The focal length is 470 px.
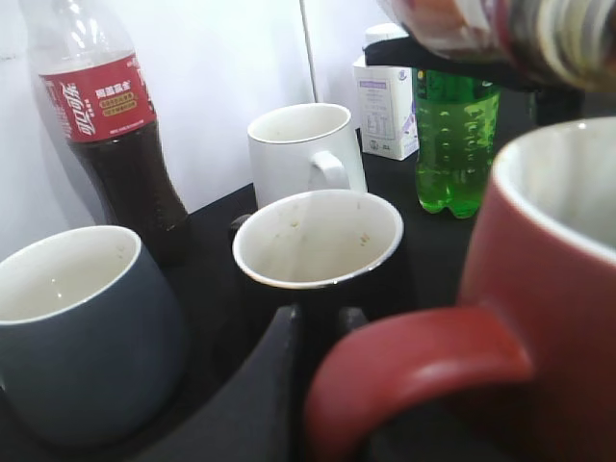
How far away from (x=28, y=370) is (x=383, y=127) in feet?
1.16

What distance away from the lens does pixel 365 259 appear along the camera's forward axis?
9.78 inches

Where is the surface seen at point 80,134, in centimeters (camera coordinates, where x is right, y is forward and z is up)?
(-14.4, 30.2, 5.1)

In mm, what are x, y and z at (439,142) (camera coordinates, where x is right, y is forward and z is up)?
(92, 331, 50)

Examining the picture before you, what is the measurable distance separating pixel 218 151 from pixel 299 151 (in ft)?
0.47

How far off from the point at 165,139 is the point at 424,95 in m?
0.22

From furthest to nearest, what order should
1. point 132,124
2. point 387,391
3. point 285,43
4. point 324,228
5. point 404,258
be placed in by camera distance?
point 285,43
point 132,124
point 324,228
point 404,258
point 387,391

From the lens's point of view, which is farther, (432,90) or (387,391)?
(432,90)

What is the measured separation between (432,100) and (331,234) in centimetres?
12.6

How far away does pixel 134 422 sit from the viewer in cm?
22.9

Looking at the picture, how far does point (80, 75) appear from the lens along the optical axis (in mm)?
285

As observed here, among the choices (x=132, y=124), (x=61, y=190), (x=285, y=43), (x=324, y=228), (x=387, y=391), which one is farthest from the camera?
(x=285, y=43)

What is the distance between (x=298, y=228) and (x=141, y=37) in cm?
22.2

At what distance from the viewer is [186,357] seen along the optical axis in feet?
0.84

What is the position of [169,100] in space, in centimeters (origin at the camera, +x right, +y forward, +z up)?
(-11.5, 39.6, 9.5)

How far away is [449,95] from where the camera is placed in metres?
0.31

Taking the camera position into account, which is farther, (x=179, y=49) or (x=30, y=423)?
(x=179, y=49)

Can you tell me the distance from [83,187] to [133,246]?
0.16 meters

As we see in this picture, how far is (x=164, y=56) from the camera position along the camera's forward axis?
384 mm

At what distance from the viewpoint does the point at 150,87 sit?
1.255ft

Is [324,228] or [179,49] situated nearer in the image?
[324,228]

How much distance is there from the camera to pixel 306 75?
0.49 meters

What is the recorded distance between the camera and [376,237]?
234 millimetres
